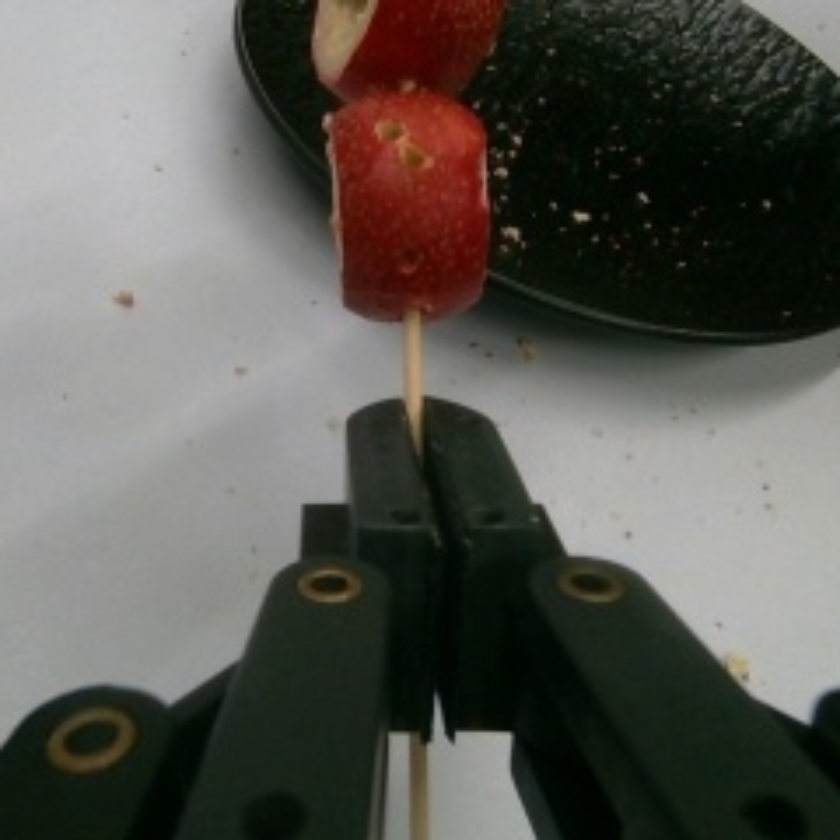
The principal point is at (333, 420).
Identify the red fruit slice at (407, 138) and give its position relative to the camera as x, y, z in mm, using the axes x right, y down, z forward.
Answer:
[9, -34, 91]
